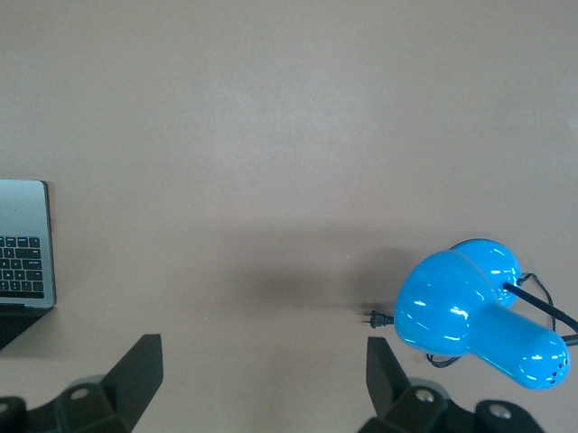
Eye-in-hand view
Distance of the blue desk lamp at (x=477, y=312) from the lens? Roughly is fine. Spell it out. Thirty-one centimetres.
Give an estimate of the distance between the blue desk lamp at (x=477, y=312) and the point at (x=52, y=409). Roughly is fine. Spell it out. Thirty-two centimetres.
I need to know which is nearer the camera, the point at (x=255, y=401) or the point at (x=52, y=409). The point at (x=52, y=409).
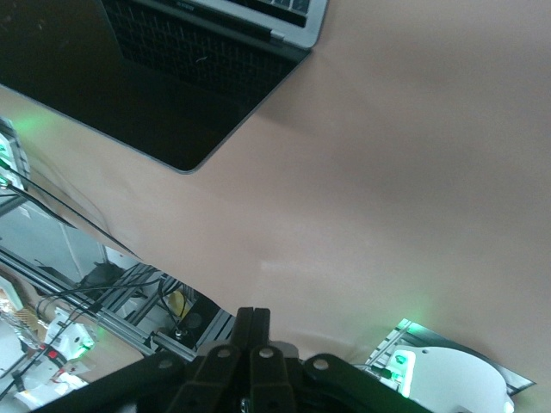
Distance of the point at (x=312, y=101) from the lens? Roughly is fine. Spell it out. Thirty-seven centimetres.
Give an estimate of the distance between the point at (x=104, y=154) and the laptop at (x=189, y=77). Roughly is fine. Spell it out. Thirty-nine centimetres.
I need to know which is nearer the camera, the laptop at (x=189, y=77) or the point at (x=374, y=305). The laptop at (x=189, y=77).
